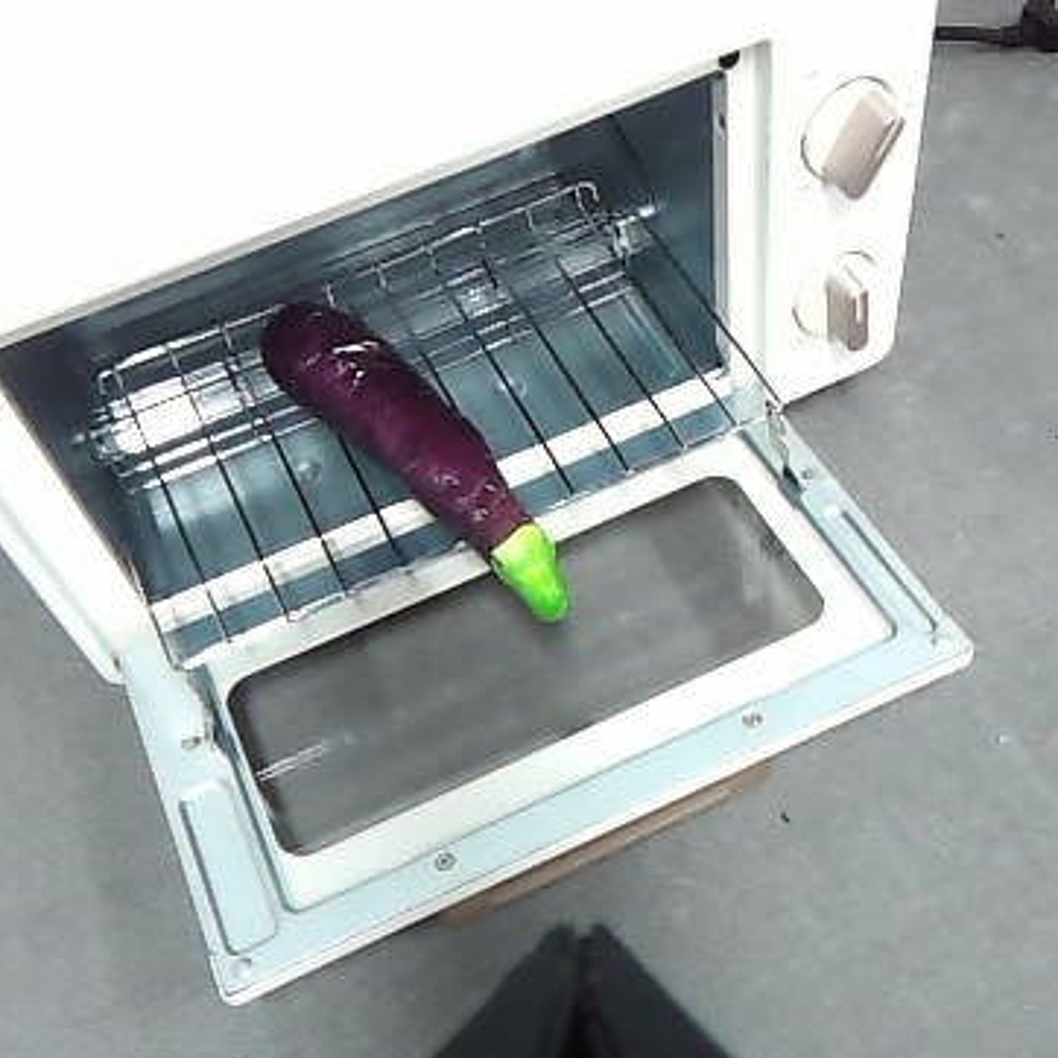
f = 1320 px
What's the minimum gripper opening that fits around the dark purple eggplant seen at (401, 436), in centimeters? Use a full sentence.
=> The dark purple eggplant seen at (401, 436) is roughly 3.2 centimeters across.
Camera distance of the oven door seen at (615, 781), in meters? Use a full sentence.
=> From the lens, the oven door seen at (615, 781) is about 0.469 meters away.
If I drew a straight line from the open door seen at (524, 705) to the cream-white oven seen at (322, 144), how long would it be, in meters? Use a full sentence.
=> The direct distance between the open door seen at (524, 705) and the cream-white oven seen at (322, 144) works out to 0.226 meters.
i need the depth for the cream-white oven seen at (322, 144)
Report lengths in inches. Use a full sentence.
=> Looking through the camera, the cream-white oven seen at (322, 144) is about 16.5 inches away.
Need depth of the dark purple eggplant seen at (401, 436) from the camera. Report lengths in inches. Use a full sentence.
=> The dark purple eggplant seen at (401, 436) sits 18.6 inches from the camera.
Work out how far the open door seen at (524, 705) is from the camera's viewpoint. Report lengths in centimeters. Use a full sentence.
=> Measured from the camera, the open door seen at (524, 705) is 54.7 centimeters away.
